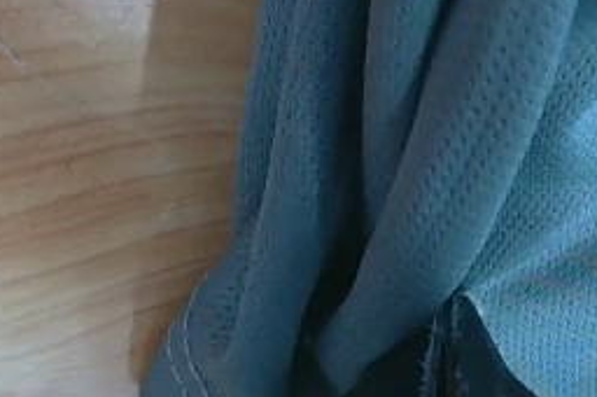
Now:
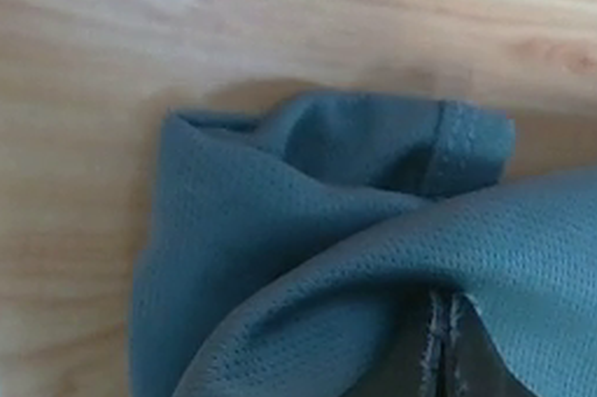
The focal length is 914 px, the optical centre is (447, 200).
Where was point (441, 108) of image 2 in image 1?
out of view
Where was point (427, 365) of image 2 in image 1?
on the gripper
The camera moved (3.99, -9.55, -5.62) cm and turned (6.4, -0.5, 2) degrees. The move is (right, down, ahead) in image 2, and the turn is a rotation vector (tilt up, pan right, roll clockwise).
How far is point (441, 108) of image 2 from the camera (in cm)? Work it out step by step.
Same point in image 1: out of view, so can't triangulate
Depth by eye ≈ 15.9 cm
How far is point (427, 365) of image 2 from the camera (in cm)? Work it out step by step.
Same point in image 1: it moves with the camera, so can't triangulate
Depth by eye ≈ 11.3 cm
